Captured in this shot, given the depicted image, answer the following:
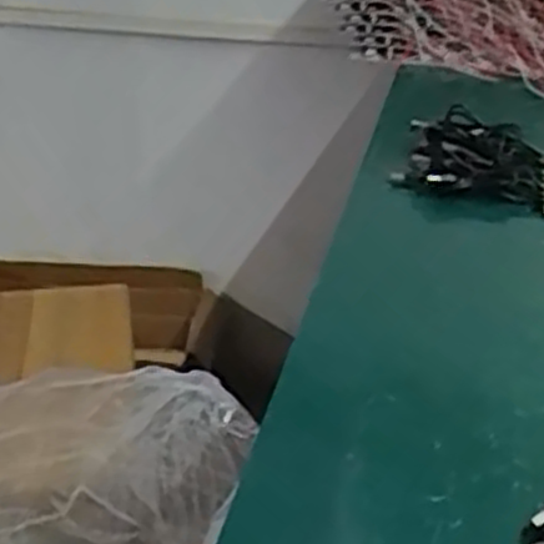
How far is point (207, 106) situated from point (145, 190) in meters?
0.212

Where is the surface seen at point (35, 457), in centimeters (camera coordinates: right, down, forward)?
(-16.4, 12.9, 64.9)

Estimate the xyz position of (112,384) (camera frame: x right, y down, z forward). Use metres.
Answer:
(-0.108, 0.077, 0.631)

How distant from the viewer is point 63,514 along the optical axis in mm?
674

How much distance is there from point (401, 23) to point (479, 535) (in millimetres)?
877

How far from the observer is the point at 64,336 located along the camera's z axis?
1024 millimetres

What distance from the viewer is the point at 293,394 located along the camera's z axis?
20.32 inches

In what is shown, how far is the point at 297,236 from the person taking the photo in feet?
5.511

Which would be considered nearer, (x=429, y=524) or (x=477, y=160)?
(x=429, y=524)

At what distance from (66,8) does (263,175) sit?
0.456 m

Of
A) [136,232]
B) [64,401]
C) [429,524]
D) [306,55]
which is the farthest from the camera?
[136,232]

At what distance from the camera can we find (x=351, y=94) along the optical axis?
1.564 m

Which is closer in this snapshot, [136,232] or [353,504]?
[353,504]

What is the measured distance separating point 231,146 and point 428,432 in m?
1.330

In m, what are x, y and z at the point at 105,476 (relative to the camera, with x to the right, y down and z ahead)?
(-0.118, 0.145, 0.664)

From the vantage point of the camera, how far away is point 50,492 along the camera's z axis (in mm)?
669

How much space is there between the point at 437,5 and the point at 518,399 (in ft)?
2.526

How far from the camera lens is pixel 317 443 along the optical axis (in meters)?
0.473

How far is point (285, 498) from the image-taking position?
0.428 meters

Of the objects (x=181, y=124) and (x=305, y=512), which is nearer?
(x=305, y=512)

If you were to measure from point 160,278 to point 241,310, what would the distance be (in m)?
0.167

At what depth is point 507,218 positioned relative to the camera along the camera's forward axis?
2.562 ft

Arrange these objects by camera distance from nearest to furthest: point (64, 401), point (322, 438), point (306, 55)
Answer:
point (322, 438) < point (64, 401) < point (306, 55)
